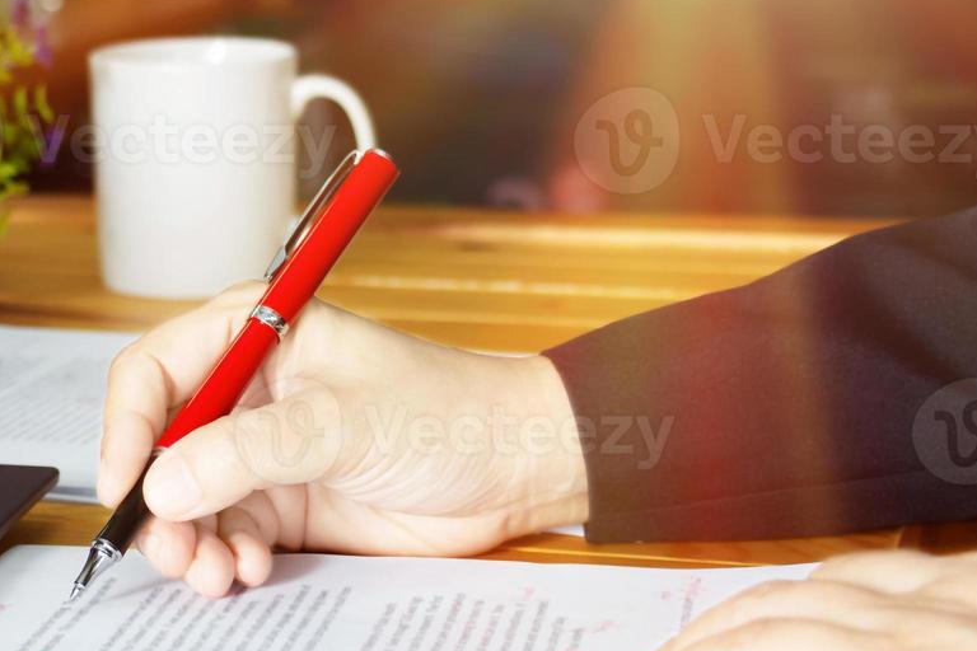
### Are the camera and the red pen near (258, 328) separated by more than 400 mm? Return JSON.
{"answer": true}

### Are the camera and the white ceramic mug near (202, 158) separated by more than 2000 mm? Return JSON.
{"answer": false}

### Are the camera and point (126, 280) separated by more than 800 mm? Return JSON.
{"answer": true}

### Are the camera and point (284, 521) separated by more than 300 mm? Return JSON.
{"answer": true}

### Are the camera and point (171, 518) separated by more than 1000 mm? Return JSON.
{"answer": false}

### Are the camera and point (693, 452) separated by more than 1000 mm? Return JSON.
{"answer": false}

